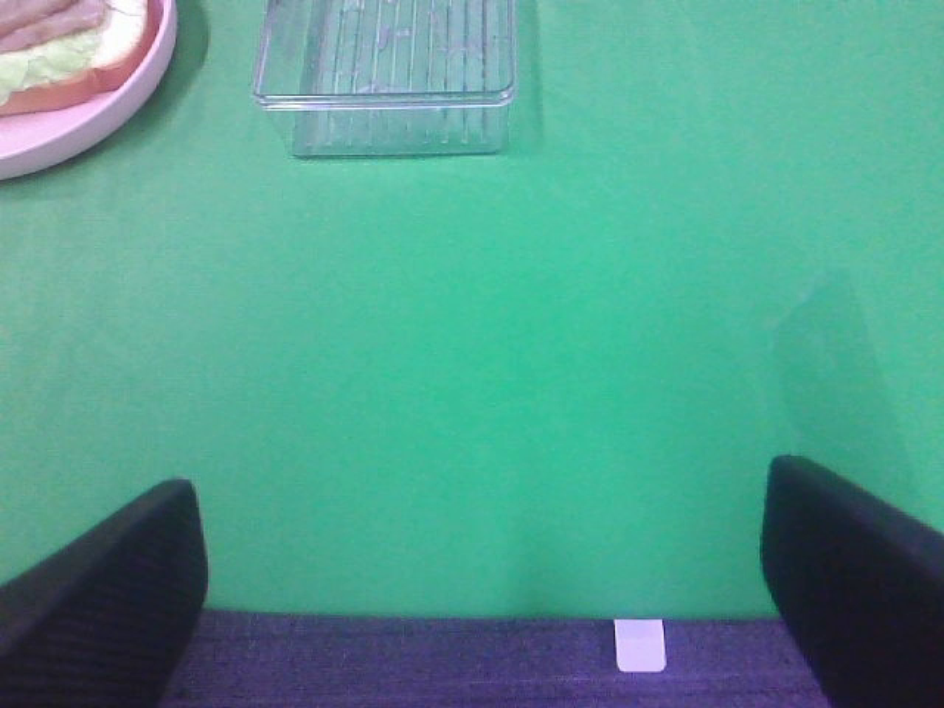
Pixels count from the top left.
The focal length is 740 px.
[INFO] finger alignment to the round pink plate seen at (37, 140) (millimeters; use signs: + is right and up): [-218, 24]
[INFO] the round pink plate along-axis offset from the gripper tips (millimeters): 298
